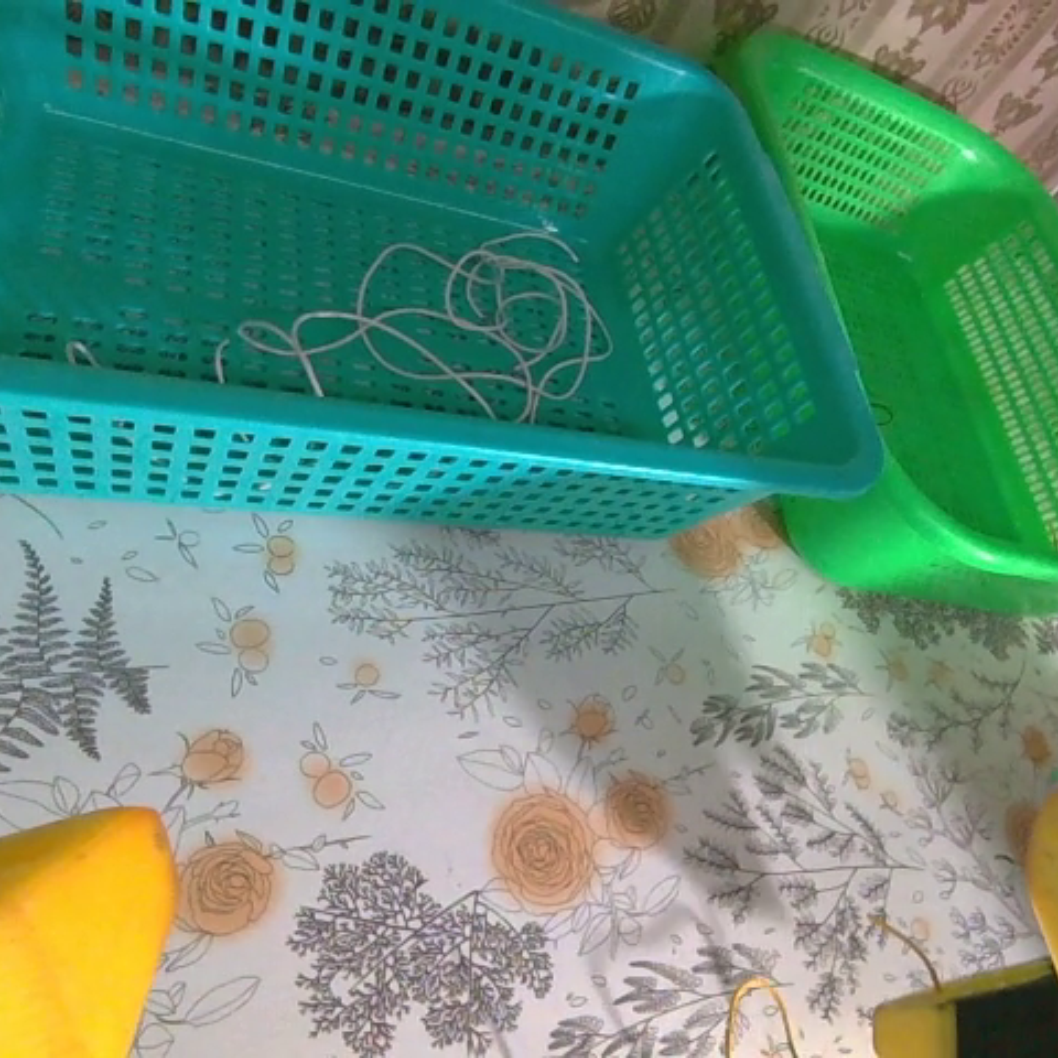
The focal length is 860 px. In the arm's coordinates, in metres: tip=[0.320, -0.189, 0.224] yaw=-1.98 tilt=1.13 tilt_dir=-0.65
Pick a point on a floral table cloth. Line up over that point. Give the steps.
Floral table cloth: pixel (499, 794)
Where the gripper would land: (281, 1031)
Gap right in the picture ≈ 0.062 m
Gap up in the picture ≈ 0.077 m
Picture right, in the arm's axes = (cos(yaw), sin(yaw)) = (cos(-1.98), sin(-1.98)) = (-0.398, -0.917)
Picture up, in the arm's axes = (-sin(yaw), cos(yaw)) = (0.917, -0.398)
Move = gap right · picture right + gap up · picture up = 0.062 · (-0.398, -0.917) + 0.077 · (0.917, -0.398) = (0.046, -0.087) m
Target = tip + move = (0.320, -0.189) + (0.046, -0.087) = (0.366, -0.276) m
Distance to move = √(0.046² + (-0.087)²) = 0.098 m
Lined up before the move (within 0.02 m)? 0.098 ≥ 0.02, so no
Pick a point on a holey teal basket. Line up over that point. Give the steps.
Holey teal basket: pixel (131, 177)
Where the gripper would land: (281, 1031)
Gap right in the picture ≈ -0.128 m
Gap up in the picture ≈ 0.314 m
Picture right, in the arm's axes = (cos(yaw), sin(yaw)) = (cos(-1.98), sin(-1.98)) = (-0.398, -0.917)
Picture up, in the arm's axes = (-sin(yaw), cos(yaw)) = (0.917, -0.398)
Move = gap right · picture right + gap up · picture up = -0.128 · (-0.398, -0.917) + 0.314 · (0.917, -0.398) = (0.339, -0.008) m
Target = tip + move = (0.320, -0.189) + (0.339, -0.008) = (0.659, -0.197) m
Distance to move = √(0.339² + (-0.008)²) = 0.339 m
Lined up before the move (within 0.02 m)? 0.339 ≥ 0.02, so no
